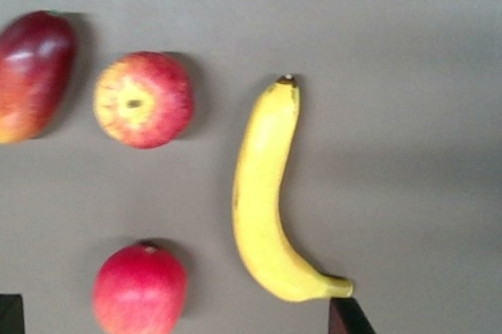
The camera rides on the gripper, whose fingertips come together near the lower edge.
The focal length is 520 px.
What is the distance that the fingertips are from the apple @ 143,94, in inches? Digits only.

9.0

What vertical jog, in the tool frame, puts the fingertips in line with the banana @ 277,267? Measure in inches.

2.8 down

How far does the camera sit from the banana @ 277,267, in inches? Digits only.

16.2

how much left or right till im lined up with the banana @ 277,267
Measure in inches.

2.5 to the right

